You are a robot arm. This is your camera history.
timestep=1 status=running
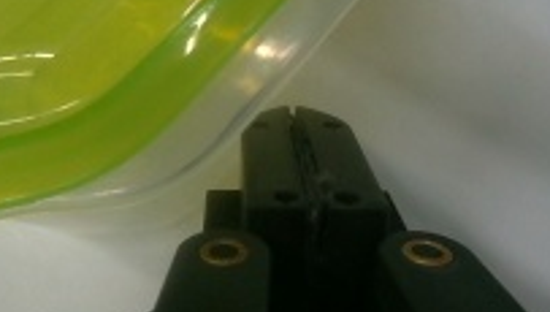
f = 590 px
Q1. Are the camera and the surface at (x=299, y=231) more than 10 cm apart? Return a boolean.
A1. False

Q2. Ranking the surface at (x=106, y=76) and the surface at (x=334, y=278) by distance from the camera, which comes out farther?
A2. The surface at (x=106, y=76).

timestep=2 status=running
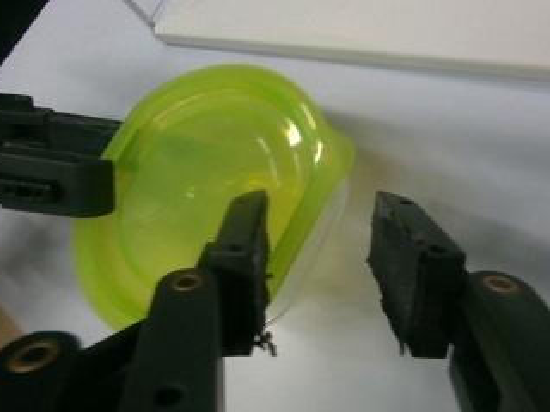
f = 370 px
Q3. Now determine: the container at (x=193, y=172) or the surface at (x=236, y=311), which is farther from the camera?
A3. The container at (x=193, y=172).

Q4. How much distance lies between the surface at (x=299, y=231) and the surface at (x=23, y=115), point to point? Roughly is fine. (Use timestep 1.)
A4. 7 cm.

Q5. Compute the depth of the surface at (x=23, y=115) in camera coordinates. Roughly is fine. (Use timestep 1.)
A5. 11 cm.

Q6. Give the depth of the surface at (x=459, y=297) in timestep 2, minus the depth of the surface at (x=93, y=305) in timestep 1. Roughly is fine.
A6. -4 cm.

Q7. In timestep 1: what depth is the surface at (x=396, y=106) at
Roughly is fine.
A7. 13 cm.

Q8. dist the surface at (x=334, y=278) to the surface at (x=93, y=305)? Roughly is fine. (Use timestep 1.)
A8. 6 cm.

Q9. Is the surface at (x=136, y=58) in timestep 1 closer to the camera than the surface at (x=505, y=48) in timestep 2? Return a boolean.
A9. True

